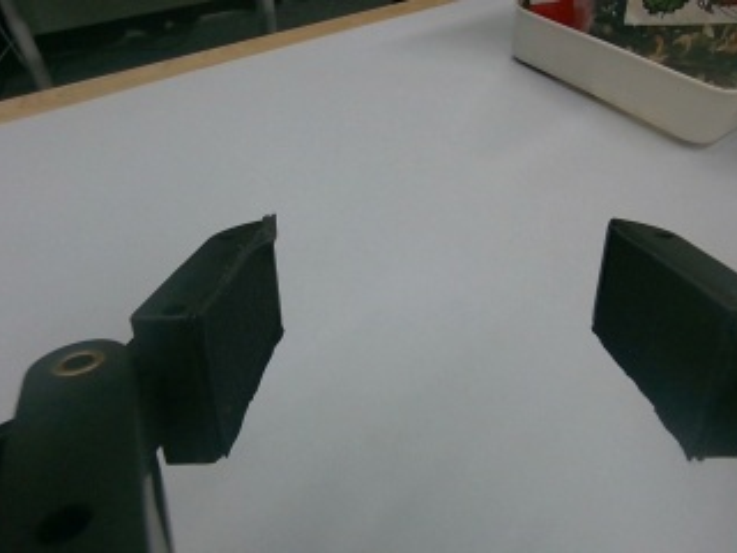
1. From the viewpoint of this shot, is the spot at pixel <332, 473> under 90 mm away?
No.
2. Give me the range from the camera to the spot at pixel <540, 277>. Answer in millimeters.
That's 279 mm.
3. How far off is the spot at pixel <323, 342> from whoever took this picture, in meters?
Looks like 0.245 m.
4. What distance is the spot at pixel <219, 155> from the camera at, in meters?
Roughly 0.355 m from the viewpoint.
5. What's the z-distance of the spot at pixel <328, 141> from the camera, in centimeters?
The camera is 37.1 cm from the spot at pixel <328, 141>.
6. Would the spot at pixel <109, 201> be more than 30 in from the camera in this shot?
No.
